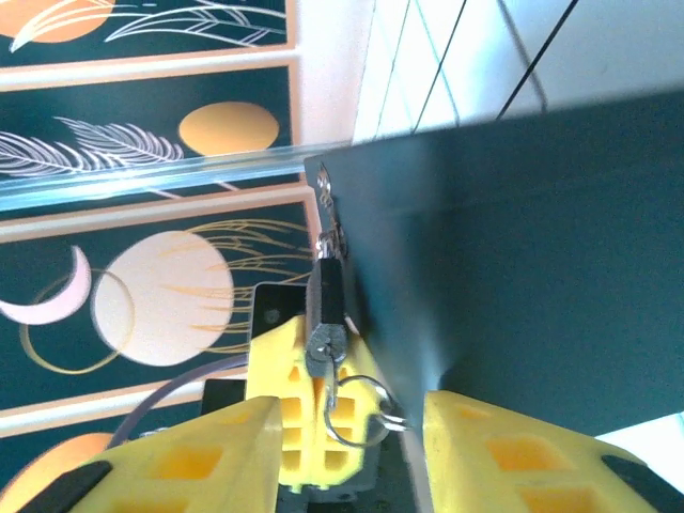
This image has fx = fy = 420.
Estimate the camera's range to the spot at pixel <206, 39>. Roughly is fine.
59 centimetres
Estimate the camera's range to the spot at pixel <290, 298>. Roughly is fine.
26 centimetres
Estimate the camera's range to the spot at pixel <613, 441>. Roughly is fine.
24 centimetres
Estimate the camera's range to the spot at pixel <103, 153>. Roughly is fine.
77 centimetres
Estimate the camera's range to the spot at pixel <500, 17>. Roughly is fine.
28 centimetres
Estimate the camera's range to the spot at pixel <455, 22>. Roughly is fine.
34 centimetres
